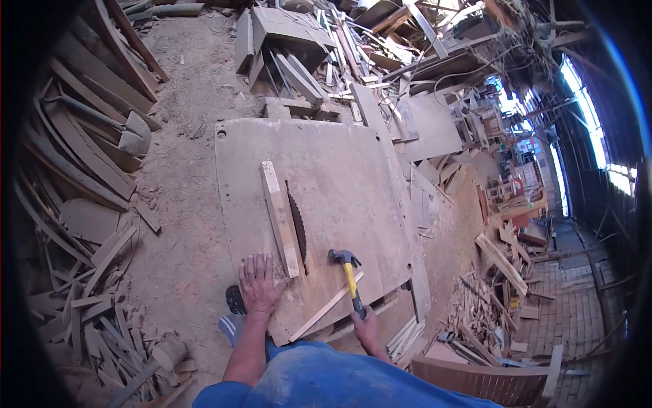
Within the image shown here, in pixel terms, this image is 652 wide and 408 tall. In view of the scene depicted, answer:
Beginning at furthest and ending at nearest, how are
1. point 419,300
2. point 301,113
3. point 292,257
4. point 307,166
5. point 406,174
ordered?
point 406,174
point 419,300
point 301,113
point 307,166
point 292,257

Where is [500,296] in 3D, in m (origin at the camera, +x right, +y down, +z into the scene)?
(3.682, 1.900, 3.142)

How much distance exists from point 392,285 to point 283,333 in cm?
50.2

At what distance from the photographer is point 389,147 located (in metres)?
1.184

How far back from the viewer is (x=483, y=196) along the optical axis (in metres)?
4.062

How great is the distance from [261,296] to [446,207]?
10.229ft

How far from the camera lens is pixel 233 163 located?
1.879 feet

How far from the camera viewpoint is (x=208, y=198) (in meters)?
1.190

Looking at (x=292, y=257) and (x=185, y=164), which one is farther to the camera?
(x=185, y=164)

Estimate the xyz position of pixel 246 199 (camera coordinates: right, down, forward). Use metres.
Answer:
(-0.253, -0.030, 0.578)

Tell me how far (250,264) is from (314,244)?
22.5cm

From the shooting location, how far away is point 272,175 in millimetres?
600

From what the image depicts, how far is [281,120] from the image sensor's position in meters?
0.688

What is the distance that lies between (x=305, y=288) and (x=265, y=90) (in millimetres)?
1472

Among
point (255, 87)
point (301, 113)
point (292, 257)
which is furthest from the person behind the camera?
point (255, 87)

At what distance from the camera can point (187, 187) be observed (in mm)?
1095

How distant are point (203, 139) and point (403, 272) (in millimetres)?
1424

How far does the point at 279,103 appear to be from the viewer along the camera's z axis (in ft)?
2.617

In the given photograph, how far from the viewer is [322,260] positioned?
0.685 meters

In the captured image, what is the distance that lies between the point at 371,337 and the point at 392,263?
1.310 ft

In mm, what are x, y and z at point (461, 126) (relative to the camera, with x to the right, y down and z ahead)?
(1736, -1112, 2259)

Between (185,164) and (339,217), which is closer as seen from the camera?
(339,217)

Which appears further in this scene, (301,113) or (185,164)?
(185,164)
